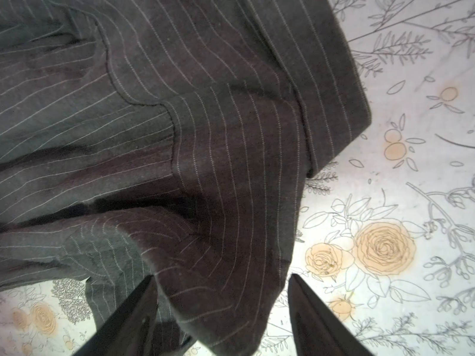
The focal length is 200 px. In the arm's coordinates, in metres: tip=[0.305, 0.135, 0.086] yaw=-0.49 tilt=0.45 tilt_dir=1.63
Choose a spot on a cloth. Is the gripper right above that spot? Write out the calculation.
Cloth: pixel (139, 125)
Spot straight below the gripper: (243, 229)
Error right in the picture ≈ -0.085 m
Error up in the picture ≈ 0.081 m
Picture right, in the arm's axes = (cos(yaw), sin(yaw)) = (cos(-0.49), sin(-0.49)) = (0.882, -0.471)
Picture up, in the arm's axes = (-sin(yaw), cos(yaw)) = (0.471, 0.882)
Move = error right × picture right + error up × picture up = -0.085 × (0.882, -0.471) + 0.081 × (0.471, 0.882) = (-0.037, 0.111) m
Target = tip + move = (0.305, 0.135) + (-0.037, 0.111) = (0.268, 0.246) m
Length of the move = √((-0.037)² + 0.111²) = 0.117 m
Lined up (within 0.02 m)? 0.117 ≥ 0.02, so no
